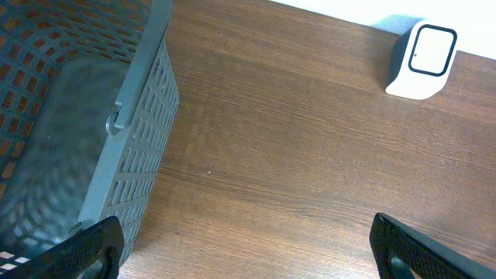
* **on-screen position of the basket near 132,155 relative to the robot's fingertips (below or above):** above
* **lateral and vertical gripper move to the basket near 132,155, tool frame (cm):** 13 left, then 7 down
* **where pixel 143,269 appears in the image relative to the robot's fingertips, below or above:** below
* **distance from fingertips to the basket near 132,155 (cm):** 24
